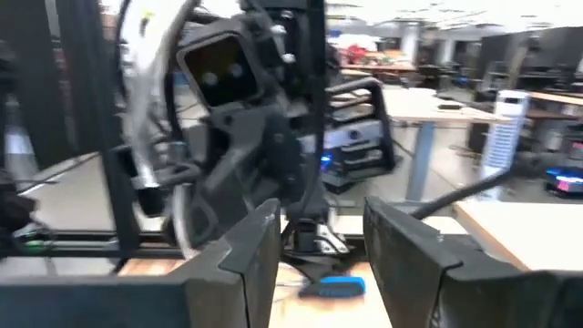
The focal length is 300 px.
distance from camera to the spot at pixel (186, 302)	0.035 m
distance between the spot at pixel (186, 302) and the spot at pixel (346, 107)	0.153 m
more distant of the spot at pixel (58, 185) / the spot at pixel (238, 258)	The spot at pixel (58, 185)
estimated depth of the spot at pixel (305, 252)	0.598 m
